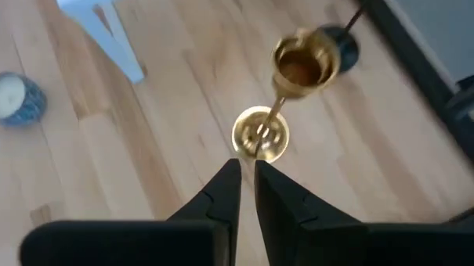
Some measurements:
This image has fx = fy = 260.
Q: What's the approach distance from the fingertips to the gold holder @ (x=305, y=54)? [cm] Roughly is fine.
A: Along the tool axis, the gold holder sits beyond the tool tip by 4 centimeters.
Q: sideways offset the gold holder vs gripper
[cm] Roughly is fine.
A: The TCP must translate sideways to align with the gold holder, by 3 centimeters to the right.
Q: Homework: in the wrist camera image, how far above or below the gripper axis is the gold holder? [cm] Roughly is fine.
A: In the gripper's frame, the gold holder's up/down displacement from the approach line is 4 centimeters up.
